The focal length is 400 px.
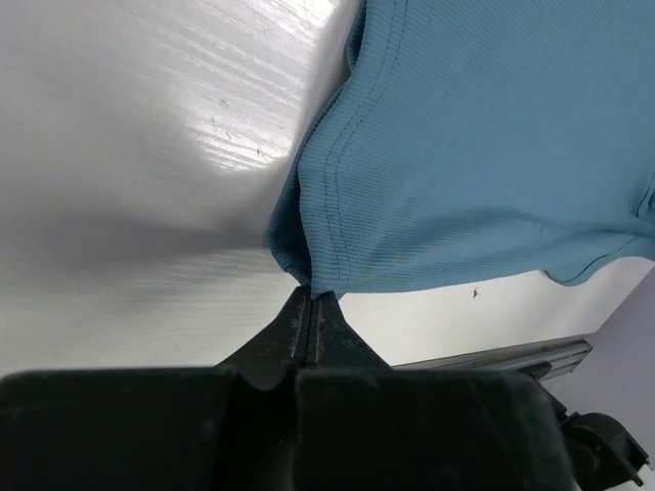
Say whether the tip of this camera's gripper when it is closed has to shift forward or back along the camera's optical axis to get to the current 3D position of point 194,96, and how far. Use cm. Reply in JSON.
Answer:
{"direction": "back", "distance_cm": 3.3}

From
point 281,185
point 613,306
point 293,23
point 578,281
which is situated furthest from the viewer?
point 613,306

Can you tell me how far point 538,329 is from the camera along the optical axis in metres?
0.470

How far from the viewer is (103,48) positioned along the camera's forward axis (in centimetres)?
9.9

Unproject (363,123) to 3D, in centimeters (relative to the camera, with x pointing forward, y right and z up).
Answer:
(15.0, 1.4, 4.7)

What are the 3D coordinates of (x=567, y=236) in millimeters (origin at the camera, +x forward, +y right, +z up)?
(322, 197, 9)

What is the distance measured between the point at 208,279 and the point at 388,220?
3.30 inches

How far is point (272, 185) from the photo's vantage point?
149 millimetres

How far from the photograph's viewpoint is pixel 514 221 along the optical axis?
25.1 centimetres

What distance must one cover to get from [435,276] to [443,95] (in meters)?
0.111

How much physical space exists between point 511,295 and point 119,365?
1.027 ft

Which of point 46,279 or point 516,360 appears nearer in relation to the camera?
point 46,279

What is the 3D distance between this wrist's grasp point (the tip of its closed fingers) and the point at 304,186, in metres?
0.040

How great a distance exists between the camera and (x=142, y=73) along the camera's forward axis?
106 millimetres

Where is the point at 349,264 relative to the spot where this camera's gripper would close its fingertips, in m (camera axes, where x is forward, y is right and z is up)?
(0.033, 0.016, 0.009)

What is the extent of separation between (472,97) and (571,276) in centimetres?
31.1

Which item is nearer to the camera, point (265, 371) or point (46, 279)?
point (265, 371)

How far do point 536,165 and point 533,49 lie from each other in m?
0.075

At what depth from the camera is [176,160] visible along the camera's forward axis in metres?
0.124

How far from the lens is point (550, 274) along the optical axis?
370 mm

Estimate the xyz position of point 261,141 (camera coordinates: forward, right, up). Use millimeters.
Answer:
(136, -22, 36)

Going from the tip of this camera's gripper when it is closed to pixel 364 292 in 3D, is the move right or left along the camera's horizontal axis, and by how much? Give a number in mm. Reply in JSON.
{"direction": "right", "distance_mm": 26}

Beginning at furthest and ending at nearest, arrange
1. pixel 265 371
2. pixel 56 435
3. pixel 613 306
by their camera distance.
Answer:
pixel 613 306
pixel 265 371
pixel 56 435

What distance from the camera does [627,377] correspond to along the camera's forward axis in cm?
70.0

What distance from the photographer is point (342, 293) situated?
0.197m

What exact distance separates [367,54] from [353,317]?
0.468ft

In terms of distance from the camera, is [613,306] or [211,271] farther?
[613,306]
